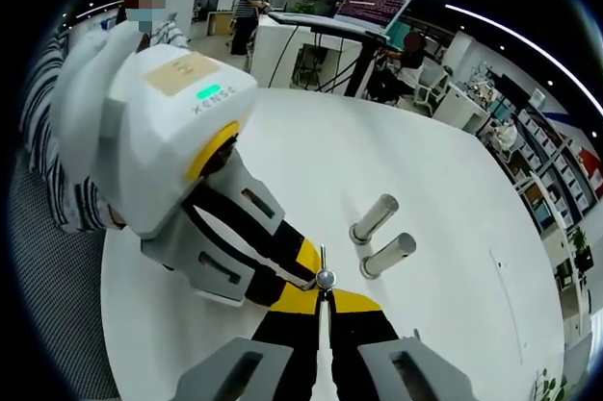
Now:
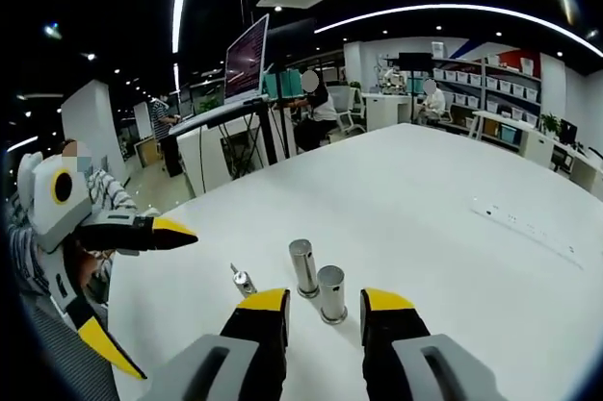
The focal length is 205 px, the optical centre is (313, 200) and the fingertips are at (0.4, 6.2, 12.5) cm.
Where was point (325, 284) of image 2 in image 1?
[399, 247]
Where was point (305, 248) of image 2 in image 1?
[393, 207]
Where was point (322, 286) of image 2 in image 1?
[393, 247]
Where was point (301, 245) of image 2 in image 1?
[391, 202]
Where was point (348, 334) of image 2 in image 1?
[372, 291]
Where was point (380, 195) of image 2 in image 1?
[438, 190]
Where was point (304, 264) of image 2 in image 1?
[380, 218]
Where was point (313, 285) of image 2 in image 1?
[368, 235]
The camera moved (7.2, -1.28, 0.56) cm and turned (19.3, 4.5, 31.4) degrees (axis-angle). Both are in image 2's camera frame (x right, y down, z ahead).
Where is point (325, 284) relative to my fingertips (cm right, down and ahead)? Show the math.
Match in image 1: (399, 247)
Lens distortion: too large to triangulate
Estimated depth: about 13.3 cm
Right of the camera: about 0.8 cm
Down from the camera: about 5.8 cm
From the fingertips = (right, down, depth) - fingertips = (0.8, 5.8, 13.3) - (0.4, 6.2, 12.5) = (0.4, -0.4, 0.8) cm
Is that point where the fingertips would close? maybe
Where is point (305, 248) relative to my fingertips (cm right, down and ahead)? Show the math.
Match in image 1: (393, 207)
Lens distortion: small
With the camera's turn undone = (393, 207) rotated by (-19.3, -4.5, -31.4) degrees = (388, 235)
Disparity in x = 388 - 305 = 83 px
Pixels from centre = 388 - 313 = 75 px
Depth = (focal length * move right - pixels from centre * move ahead) / disparity = (205 * 7.2 - 75 * 0.56) / 83 = (1476 - 42) / 83 = 1434 / 83 = 17.3 cm
Right of the camera = (x - centre x) * depth / focal length = (305 - 313) * 17.3 / 205 = -0.7 cm
Down from the camera = (y - centre y) * depth / focal length = (248 - 200) * 17.3 / 205 = 4.1 cm
From the fingertips = (right, down, depth) - fingertips = (-0.7, 4.1, 17.3) - (0.4, 6.2, 12.5) = (-1.1, -2.1, 4.8) cm
Is that point where the fingertips would close? no
